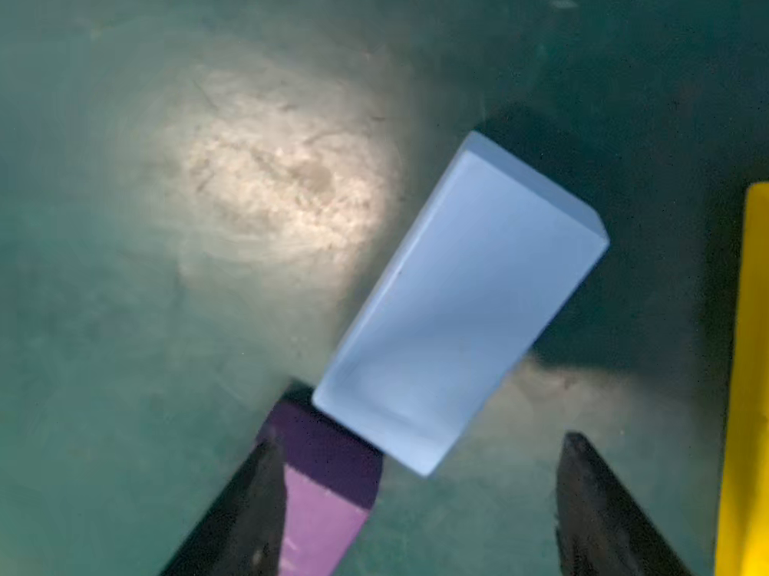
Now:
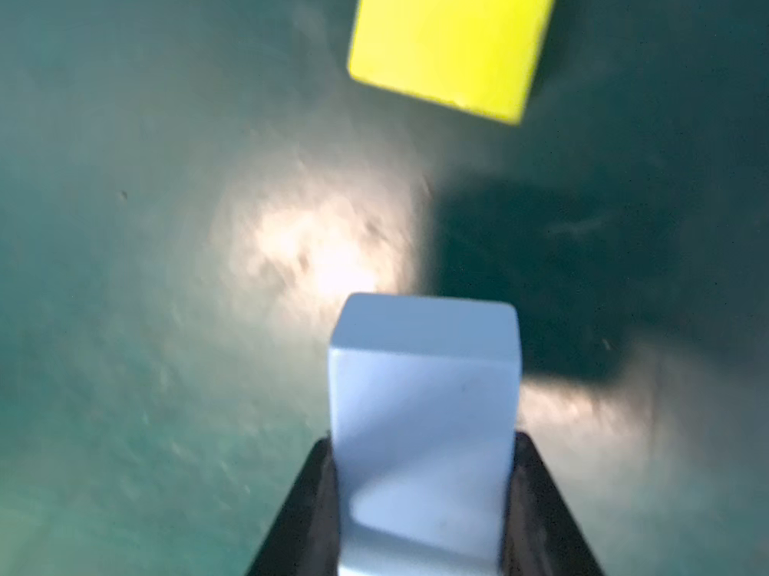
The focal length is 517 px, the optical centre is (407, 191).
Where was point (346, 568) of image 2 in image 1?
moved
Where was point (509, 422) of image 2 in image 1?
moved
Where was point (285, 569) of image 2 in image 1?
on the gripper
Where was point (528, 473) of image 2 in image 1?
on the gripper
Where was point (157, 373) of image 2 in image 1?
out of view
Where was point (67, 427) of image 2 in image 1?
out of view
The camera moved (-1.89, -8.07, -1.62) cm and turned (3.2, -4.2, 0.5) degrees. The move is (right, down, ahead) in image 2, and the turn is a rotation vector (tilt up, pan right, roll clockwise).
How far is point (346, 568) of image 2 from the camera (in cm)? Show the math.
Same point in image 1: it moved, so can't triangulate
Depth by eye ~ 8.7 cm
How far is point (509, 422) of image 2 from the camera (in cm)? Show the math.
Same point in image 1: it moved, so can't triangulate
Depth by eye ~ 7.6 cm
